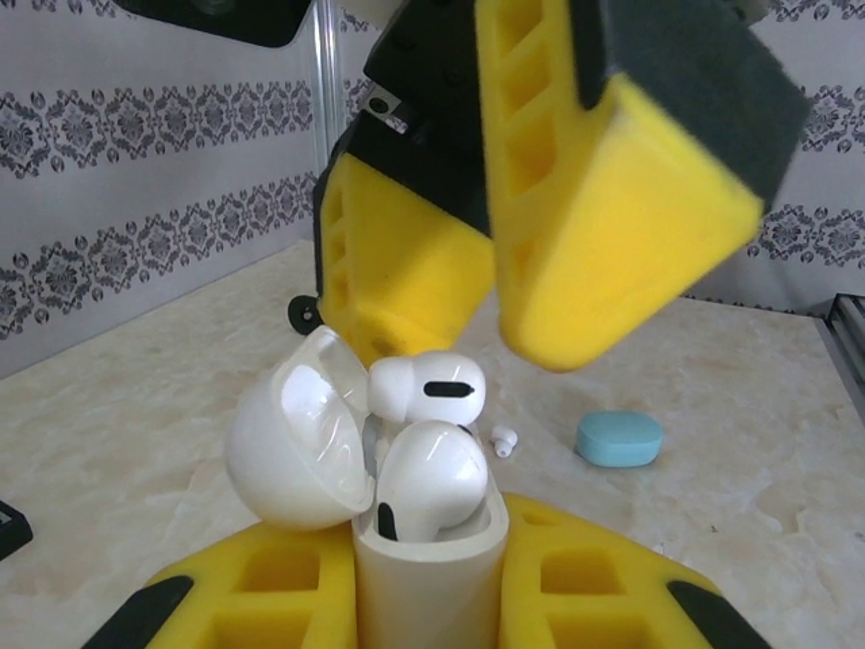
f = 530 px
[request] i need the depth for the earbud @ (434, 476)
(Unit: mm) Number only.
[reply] 71
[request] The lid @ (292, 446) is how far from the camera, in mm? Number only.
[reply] 66
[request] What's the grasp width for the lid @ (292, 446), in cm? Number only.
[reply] 1.8
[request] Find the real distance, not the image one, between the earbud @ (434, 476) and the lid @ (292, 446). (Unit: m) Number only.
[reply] 0.019
